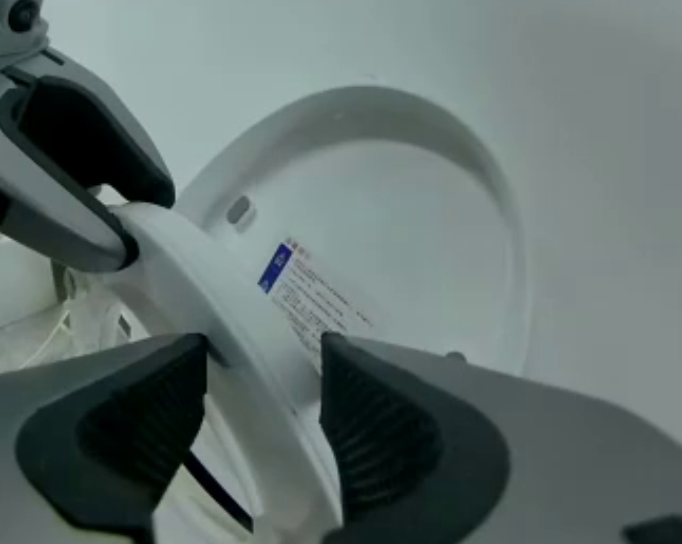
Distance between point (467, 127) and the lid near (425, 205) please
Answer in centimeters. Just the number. 7.7
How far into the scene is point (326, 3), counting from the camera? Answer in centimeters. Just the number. 25.9
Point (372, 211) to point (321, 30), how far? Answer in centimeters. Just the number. 19.9
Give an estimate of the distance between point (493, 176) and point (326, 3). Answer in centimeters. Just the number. 24.1
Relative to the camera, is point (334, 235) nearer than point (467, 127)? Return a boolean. false
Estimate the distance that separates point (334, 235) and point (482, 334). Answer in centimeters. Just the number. 16.0
